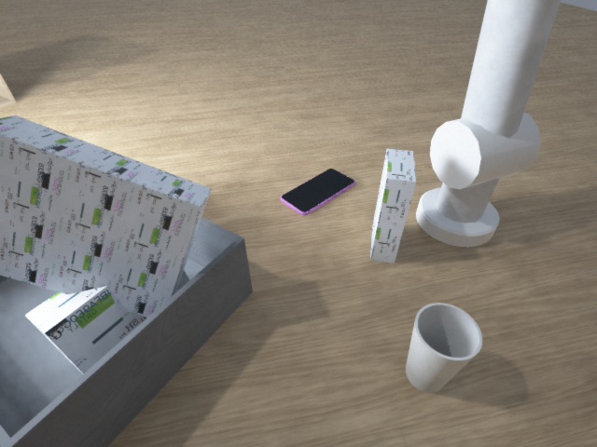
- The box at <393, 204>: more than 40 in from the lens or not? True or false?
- False
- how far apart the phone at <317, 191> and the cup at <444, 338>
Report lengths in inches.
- 15.5 in
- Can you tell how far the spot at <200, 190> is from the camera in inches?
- 16.4 in
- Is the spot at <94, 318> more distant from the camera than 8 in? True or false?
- True
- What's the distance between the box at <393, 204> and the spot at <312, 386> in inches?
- 10.8 in
